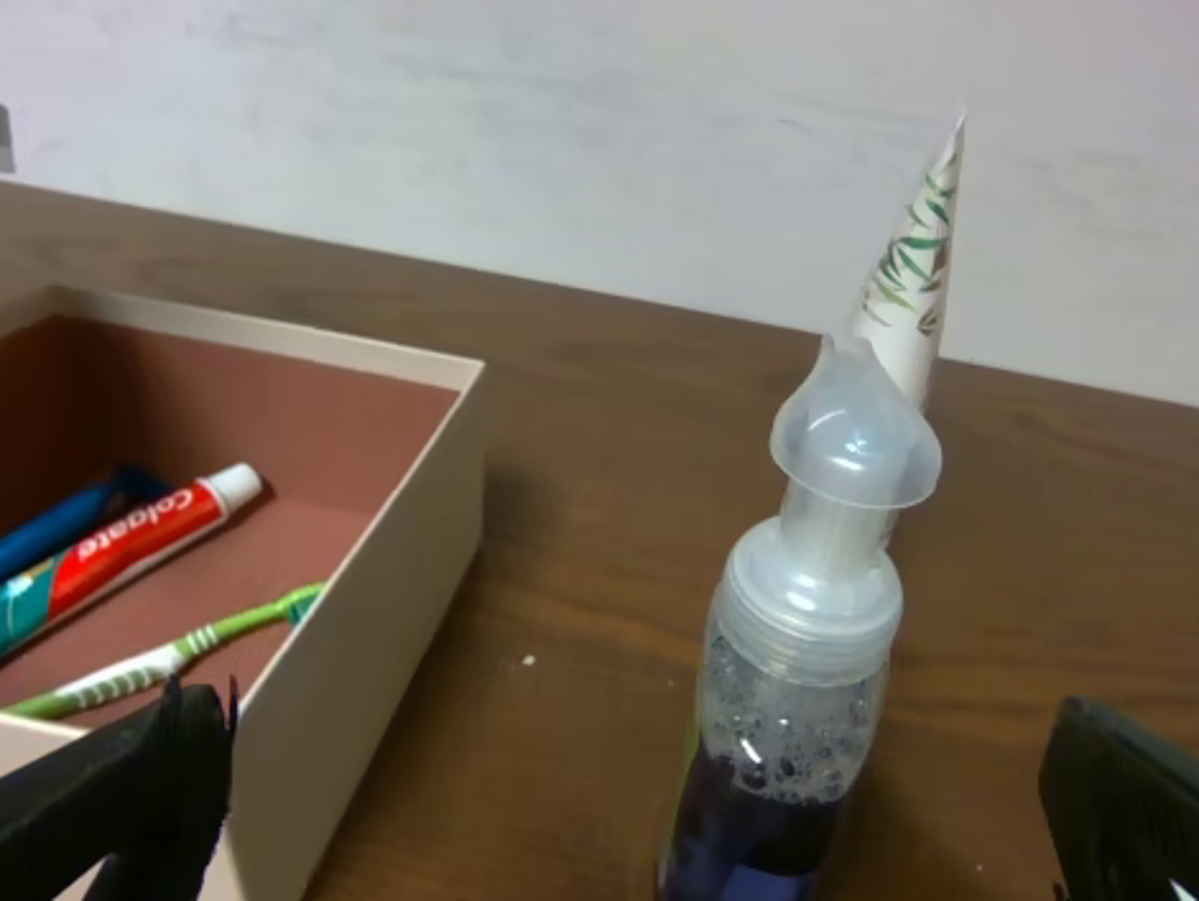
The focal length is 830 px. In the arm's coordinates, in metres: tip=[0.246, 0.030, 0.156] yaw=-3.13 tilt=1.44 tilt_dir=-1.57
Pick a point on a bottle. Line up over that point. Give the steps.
Bottle: at (807, 598)
Where the gripper would land: below the image
Gap right in the image ≈ 0.038 m
Gap up in the image ≈ 0.067 m
Image right, in the arm's axes = (cos(yaw), sin(yaw)) = (cos(-3.13), sin(-3.13)) = (-1.000, -0.012)
Image up, in the arm's axes = (-sin(yaw), cos(yaw)) = (0.012, -1.000)
Move = gap right × image right + gap up × image up = 0.038 × (-1.000, -0.012) + 0.067 × (0.012, -1.000) = (-0.037, -0.067) m
Goal = tip + move = (0.246, 0.030) + (-0.037, -0.067) = (0.209, -0.037) m
Length of the move = √((-0.037)² + (-0.067)²) = 0.077 m
Lined up before moving (within 0.02 m)? 0.077 ≥ 0.02, so no
